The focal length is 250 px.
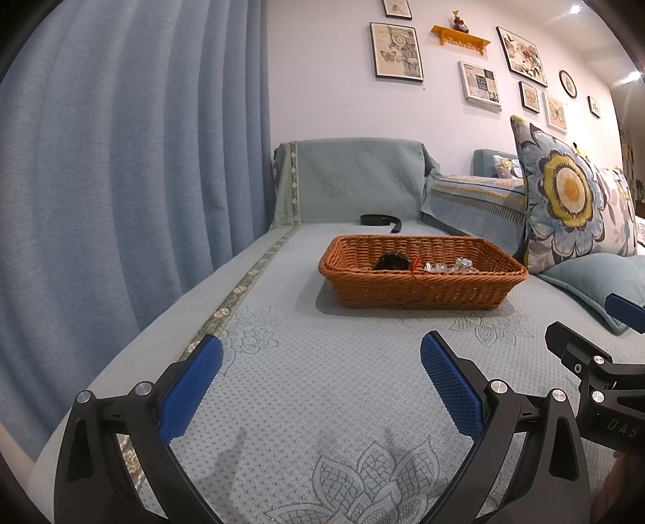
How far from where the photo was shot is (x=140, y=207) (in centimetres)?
39.3

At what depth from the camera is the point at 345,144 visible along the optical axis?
116.9 centimetres

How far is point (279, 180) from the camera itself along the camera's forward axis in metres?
1.20

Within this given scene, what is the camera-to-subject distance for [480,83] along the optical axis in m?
1.05

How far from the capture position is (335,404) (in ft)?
0.59

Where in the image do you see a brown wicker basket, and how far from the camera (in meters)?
[423, 288], 0.287 meters

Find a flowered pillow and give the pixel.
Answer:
(564, 193)

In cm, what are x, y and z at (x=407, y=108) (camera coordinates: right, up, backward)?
(50.9, 94.3, -119.3)

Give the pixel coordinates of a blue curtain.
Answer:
(120, 161)

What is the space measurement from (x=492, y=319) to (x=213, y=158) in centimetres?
81.4

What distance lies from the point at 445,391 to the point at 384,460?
0.305ft

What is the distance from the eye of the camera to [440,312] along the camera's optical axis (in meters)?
0.30

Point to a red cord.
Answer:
(416, 260)

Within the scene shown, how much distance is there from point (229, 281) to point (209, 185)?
1.300 feet

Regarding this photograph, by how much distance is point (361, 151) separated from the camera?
45.87 inches

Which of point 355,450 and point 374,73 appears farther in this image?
point 374,73

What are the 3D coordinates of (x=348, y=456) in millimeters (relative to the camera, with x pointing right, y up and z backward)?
(18, -129, -131)

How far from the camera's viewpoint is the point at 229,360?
0.24 meters

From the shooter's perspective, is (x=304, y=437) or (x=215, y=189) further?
(x=215, y=189)

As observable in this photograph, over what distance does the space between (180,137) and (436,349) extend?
0.70m

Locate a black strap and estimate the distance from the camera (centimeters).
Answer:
(381, 221), 107.4 centimeters

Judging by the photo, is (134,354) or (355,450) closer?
(355,450)
